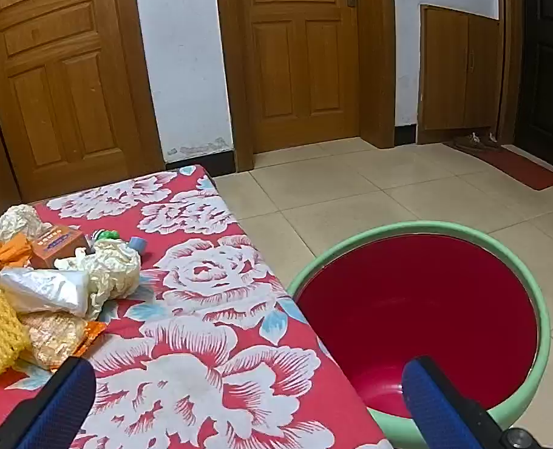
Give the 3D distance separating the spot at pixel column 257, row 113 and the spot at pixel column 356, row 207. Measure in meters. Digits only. 0.86
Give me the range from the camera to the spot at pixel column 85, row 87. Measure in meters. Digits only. 1.66
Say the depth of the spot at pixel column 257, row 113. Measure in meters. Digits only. 2.04
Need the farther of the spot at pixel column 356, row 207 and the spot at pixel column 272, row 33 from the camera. spot at pixel column 272, row 33
